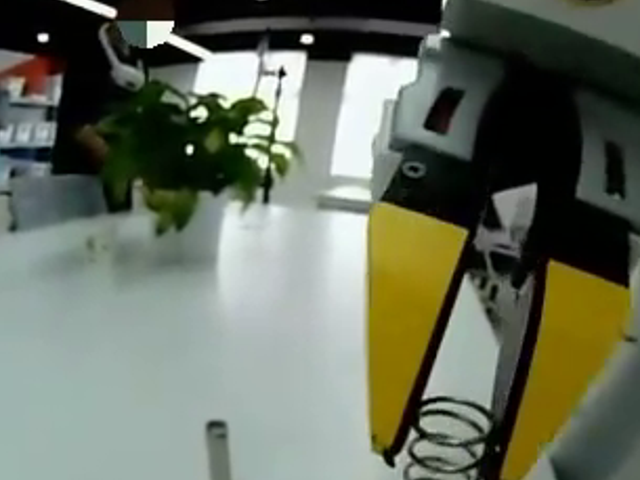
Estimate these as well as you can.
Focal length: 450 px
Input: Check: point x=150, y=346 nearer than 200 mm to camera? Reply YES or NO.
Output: NO
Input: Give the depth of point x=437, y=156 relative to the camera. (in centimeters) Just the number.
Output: 10.6
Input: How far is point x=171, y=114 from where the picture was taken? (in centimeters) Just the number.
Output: 73.3
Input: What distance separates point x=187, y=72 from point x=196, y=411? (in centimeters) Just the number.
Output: 574.4
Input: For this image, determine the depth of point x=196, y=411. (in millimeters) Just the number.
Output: 308
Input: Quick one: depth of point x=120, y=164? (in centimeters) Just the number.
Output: 74.0
